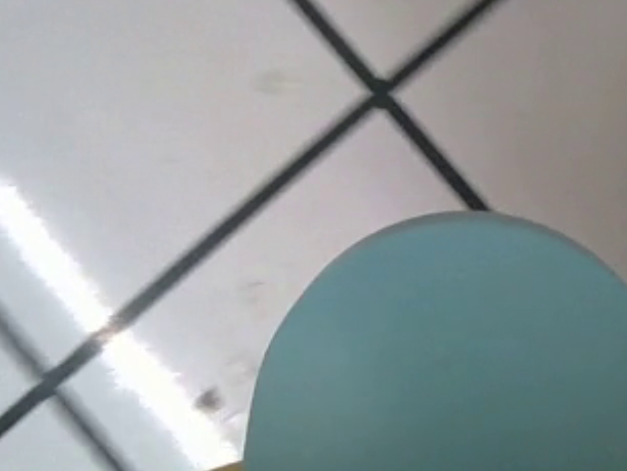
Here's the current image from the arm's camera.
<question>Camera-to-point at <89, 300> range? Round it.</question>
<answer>19 cm.</answer>
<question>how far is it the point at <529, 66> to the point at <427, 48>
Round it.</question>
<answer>2 cm.</answer>
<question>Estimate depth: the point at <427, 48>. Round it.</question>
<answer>17 cm.</answer>
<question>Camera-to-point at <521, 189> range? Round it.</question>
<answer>17 cm.</answer>
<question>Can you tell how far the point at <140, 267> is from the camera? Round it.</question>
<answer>19 cm.</answer>
